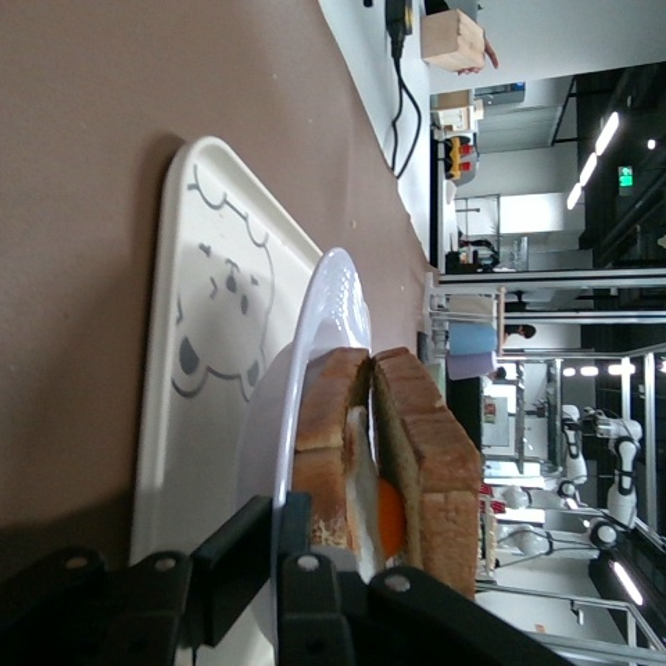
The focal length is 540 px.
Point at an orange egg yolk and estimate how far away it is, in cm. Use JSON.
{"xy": [389, 518], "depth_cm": 20.0}
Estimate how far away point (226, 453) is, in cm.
26.8
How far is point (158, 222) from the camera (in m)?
0.22
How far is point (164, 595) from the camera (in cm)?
10.5
